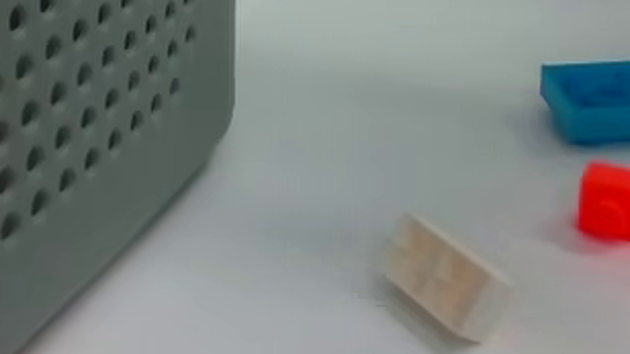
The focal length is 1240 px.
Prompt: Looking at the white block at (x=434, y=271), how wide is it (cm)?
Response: 1.6 cm

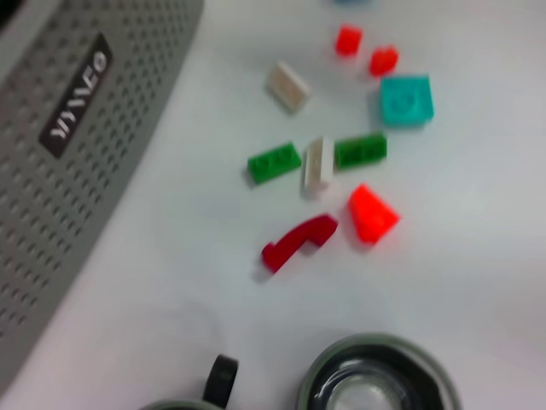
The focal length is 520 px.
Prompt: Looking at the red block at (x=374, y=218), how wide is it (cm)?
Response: 3.0 cm

